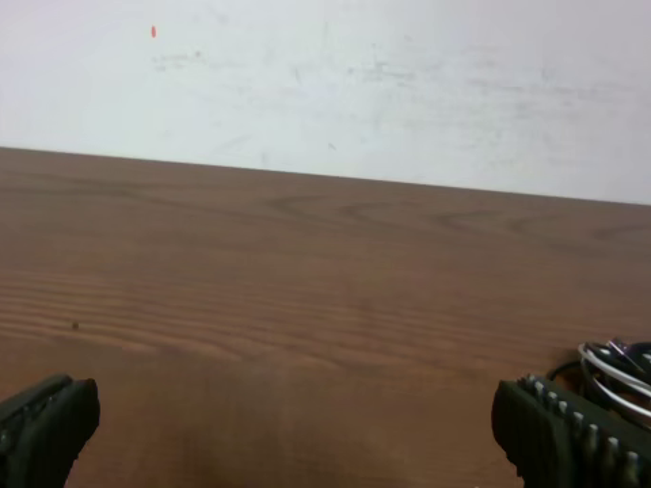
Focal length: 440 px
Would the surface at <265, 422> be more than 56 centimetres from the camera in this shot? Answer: no
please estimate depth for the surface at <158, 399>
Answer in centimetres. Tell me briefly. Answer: The z-distance from the camera to the surface at <158, 399> is 27.7 centimetres.
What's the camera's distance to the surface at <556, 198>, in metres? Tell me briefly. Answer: The distance from the camera to the surface at <556, 198> is 0.637 metres.
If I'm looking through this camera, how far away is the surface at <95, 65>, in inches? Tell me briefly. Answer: Measured from the camera, the surface at <95, 65> is 21.2 inches away.
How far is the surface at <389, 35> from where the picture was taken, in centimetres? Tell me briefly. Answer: The z-distance from the camera to the surface at <389, 35> is 52.9 centimetres.
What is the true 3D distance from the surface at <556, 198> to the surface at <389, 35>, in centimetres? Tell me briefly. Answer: The surface at <556, 198> and the surface at <389, 35> are 32.7 centimetres apart.
